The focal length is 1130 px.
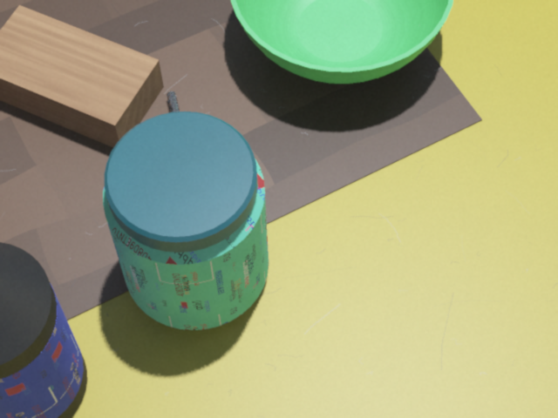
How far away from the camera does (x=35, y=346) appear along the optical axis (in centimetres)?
54.1

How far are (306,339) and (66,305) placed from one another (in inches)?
5.57

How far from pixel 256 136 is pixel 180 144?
0.138 meters

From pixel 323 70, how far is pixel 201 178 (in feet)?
0.462

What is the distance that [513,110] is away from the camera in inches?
28.55

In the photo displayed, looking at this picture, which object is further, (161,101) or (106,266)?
(161,101)

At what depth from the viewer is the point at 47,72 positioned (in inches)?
27.92

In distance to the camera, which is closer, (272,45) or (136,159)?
(136,159)

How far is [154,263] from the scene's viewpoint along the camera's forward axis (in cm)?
57.7

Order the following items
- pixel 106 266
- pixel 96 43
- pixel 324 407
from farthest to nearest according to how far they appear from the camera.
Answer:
1. pixel 96 43
2. pixel 106 266
3. pixel 324 407

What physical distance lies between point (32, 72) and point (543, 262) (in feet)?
1.099

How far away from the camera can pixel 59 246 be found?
0.681 m

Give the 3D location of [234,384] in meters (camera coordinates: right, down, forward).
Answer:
(-0.025, 0.099, 0.637)

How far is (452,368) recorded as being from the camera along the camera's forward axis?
2.097 feet

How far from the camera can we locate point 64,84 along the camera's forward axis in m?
0.704

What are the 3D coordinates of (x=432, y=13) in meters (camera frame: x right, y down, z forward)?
(0.099, -0.126, 0.729)

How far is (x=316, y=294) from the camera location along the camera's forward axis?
0.663 meters
